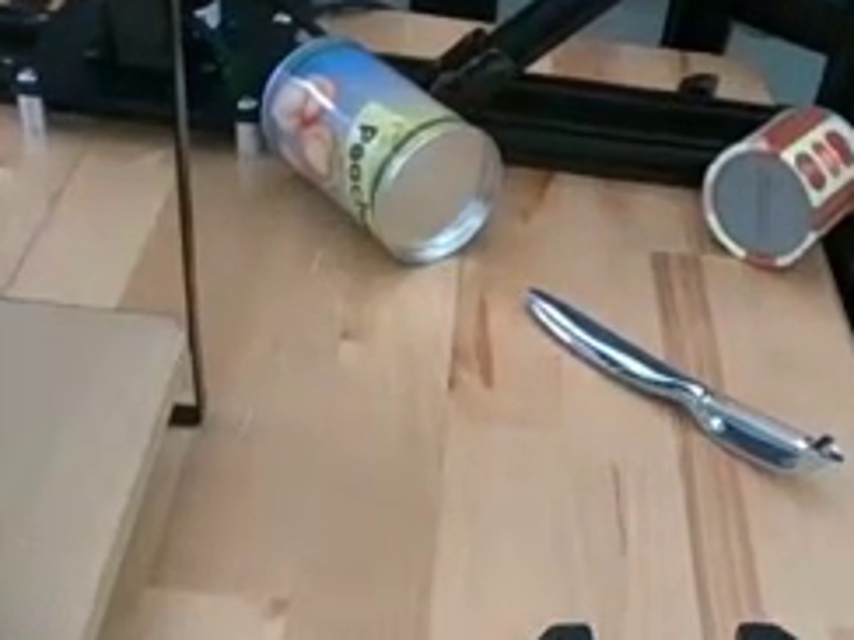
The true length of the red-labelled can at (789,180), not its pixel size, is 84 mm.
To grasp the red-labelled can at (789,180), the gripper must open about 59 mm.
